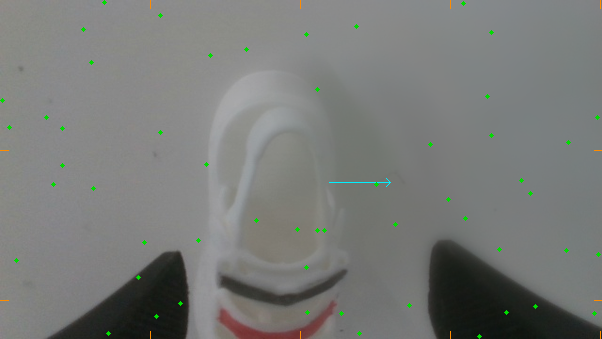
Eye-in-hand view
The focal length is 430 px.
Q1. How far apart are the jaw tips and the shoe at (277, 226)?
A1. 0.046 metres.

